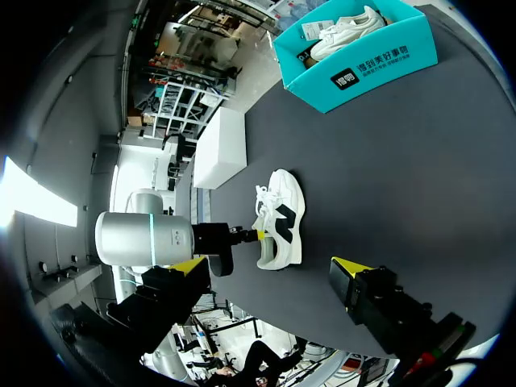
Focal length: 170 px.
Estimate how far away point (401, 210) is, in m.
0.270
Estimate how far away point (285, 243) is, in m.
0.429
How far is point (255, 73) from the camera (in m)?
2.377
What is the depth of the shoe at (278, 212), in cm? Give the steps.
Actual size ~ 28.1 cm
Edge pixels: (275, 269), (282, 169)
Size in pixels = sqrt((282 - 275)**2 + (269 - 169)**2) = 100 px
Depth = focal length * actual size / size in pixels = 170 * 28.1 / 100 = 47.8 cm
